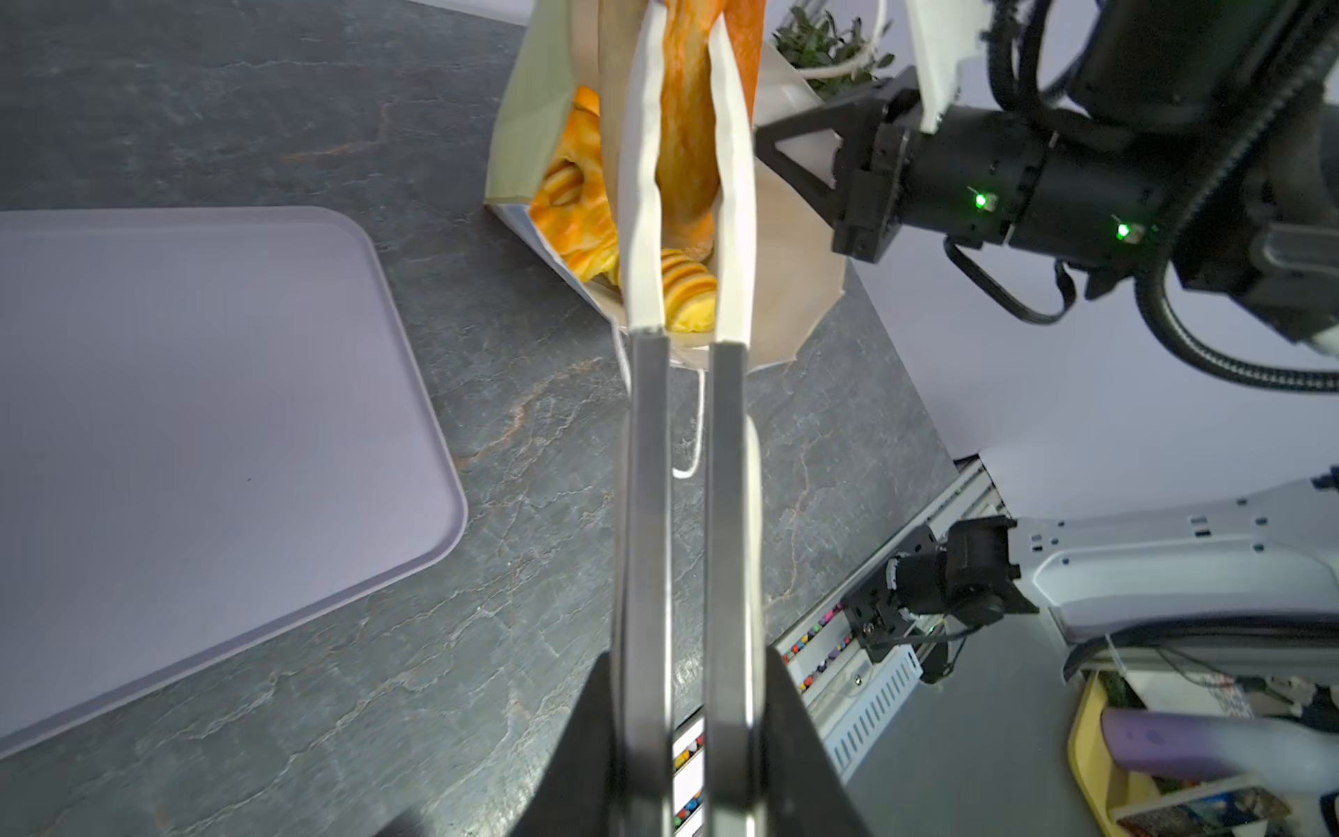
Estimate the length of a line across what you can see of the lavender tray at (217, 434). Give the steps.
True size ≈ 27.5 cm
Opposite edges: (234, 208), (234, 653)
Size in the image = 653 - 208 = 445 px
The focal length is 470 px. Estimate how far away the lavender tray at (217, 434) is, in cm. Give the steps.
Distance from the camera = focal length * true size / size in the image = 470 * 27.5 / 445 = 29.0 cm
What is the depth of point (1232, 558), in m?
0.324
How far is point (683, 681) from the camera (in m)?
0.387
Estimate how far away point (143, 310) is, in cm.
28.9
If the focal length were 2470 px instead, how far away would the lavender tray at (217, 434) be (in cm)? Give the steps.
Distance from the camera = focal length * true size / size in the image = 2470 * 27.5 / 445 = 152.6 cm
